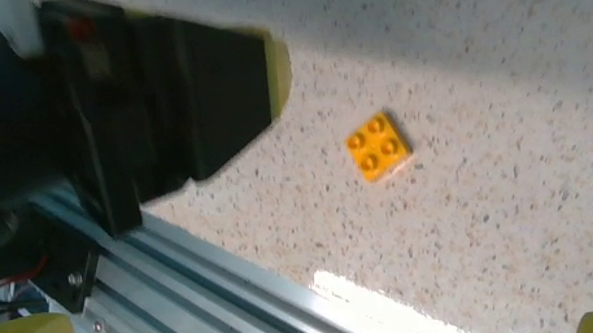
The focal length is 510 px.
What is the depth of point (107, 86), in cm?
15.3
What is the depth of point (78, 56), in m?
0.14
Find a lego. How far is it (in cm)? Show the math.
Location: (379, 149)
Edges: (355, 163), (399, 132)
Size in the image = √((399 − 355)² + (163 − 132)²) = 54 px
Physical size ≈ 3.2 cm
Depth = focal length × physical size ÷ size in the image = 510 × 3.2 ÷ 54 = 30.2 cm
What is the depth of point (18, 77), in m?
0.15
